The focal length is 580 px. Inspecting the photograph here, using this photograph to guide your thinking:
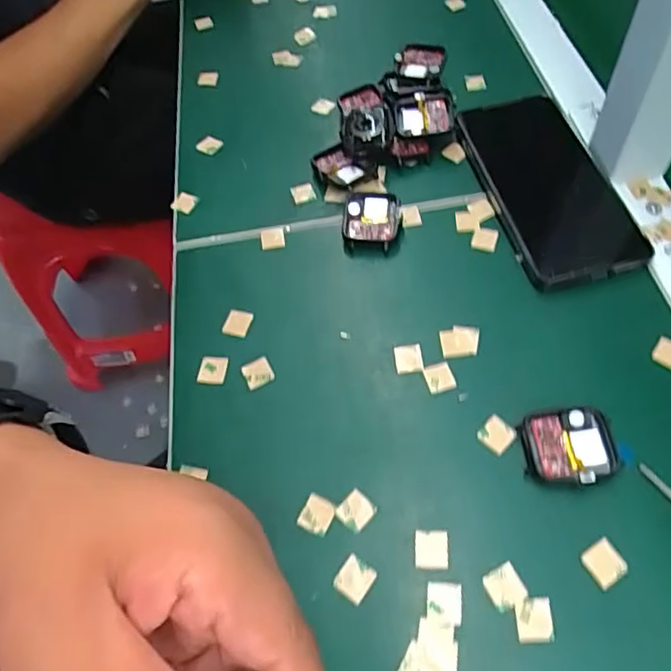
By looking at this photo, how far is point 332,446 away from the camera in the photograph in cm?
32.0

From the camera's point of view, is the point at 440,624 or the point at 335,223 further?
the point at 335,223

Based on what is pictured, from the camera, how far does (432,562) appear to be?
28.0cm

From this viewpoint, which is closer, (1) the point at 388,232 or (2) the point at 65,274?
(1) the point at 388,232

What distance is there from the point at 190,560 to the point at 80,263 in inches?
48.17

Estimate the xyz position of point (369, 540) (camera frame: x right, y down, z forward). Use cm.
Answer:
(1.7, 9.8, 28.8)

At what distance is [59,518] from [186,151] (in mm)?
328

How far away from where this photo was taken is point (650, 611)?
0.260 metres

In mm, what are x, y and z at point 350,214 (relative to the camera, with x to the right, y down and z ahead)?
(10, -83, 387)

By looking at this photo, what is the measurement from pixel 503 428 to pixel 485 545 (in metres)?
0.060

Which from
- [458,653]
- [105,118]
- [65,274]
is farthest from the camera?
[65,274]

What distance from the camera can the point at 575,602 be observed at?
266mm

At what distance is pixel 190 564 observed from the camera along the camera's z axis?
17.8 centimetres

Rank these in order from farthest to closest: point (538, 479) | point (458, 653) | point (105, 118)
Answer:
point (105, 118), point (538, 479), point (458, 653)

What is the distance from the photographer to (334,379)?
1.107ft

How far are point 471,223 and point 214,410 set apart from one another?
203mm

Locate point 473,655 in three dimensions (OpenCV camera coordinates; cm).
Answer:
(6.0, 13.7, 25.9)

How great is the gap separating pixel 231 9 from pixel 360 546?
0.523 meters

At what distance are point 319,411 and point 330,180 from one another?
0.558 ft

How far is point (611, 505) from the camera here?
281 mm

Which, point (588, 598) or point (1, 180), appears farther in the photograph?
point (1, 180)

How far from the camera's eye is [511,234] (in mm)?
379

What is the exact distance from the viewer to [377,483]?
0.997ft
